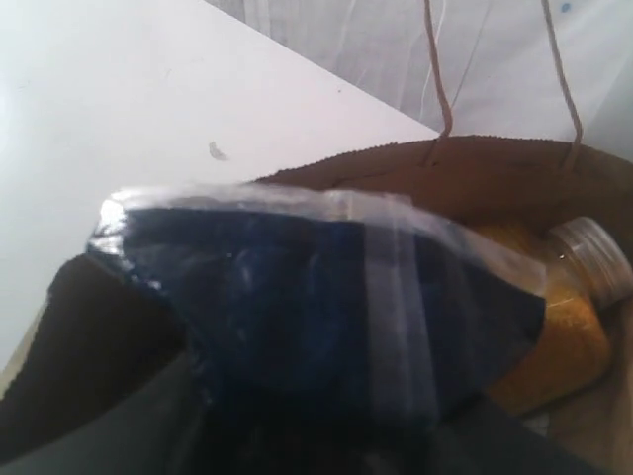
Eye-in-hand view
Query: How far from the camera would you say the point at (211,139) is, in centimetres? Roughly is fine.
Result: ~59 cm
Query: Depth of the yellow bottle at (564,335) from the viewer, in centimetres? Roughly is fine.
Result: ~19 cm
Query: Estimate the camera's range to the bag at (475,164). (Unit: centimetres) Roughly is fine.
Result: ~23 cm
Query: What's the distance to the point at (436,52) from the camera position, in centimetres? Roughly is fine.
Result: ~67 cm
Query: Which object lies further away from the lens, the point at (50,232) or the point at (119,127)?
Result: the point at (119,127)
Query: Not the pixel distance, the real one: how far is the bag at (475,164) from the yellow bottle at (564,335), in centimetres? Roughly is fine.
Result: ~8 cm
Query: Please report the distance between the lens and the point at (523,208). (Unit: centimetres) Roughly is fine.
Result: ~24 cm
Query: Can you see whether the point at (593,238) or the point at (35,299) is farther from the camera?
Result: the point at (35,299)
